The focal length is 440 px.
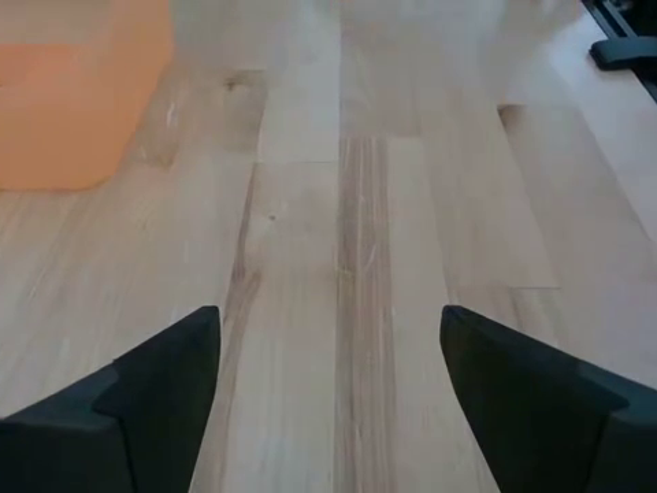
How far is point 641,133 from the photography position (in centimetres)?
25.9

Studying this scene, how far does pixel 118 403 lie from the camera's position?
0.06 meters

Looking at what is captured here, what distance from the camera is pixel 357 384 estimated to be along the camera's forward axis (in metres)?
0.17

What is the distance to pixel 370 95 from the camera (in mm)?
285

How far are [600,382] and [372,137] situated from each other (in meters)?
0.21

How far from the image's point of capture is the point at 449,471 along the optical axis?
0.483 ft

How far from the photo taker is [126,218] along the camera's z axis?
0.22 m

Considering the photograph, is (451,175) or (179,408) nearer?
(179,408)

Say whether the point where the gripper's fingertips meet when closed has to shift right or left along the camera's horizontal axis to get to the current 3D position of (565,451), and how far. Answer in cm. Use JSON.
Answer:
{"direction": "right", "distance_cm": 3.4}

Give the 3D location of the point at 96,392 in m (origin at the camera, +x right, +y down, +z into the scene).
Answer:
(-0.034, 0.021, 0.062)

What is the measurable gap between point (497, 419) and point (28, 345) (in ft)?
0.59

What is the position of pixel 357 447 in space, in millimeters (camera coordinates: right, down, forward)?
(10, 68, 151)

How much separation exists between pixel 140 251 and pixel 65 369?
0.06m

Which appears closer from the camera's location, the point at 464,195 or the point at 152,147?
the point at 464,195

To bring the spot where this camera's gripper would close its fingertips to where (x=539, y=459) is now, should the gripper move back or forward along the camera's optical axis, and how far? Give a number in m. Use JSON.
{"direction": "back", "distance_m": 0.036}

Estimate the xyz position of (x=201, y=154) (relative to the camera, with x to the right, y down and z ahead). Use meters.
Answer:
(-0.073, -0.053, 0.251)

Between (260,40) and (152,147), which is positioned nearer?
(152,147)

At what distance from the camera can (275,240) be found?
0.689 ft

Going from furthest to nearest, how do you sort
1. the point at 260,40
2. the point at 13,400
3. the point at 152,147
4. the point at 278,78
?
the point at 260,40
the point at 278,78
the point at 152,147
the point at 13,400

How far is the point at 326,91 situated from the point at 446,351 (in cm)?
22.4

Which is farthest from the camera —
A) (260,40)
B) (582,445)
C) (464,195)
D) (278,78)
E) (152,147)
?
(260,40)

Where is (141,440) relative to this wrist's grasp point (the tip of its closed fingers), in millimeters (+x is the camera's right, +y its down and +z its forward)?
(-28, 8, -47)

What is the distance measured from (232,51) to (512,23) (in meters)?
0.21

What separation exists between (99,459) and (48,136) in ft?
0.66

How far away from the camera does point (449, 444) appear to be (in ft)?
0.50

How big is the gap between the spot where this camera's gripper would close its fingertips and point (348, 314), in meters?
0.08

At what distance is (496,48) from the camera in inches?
12.62
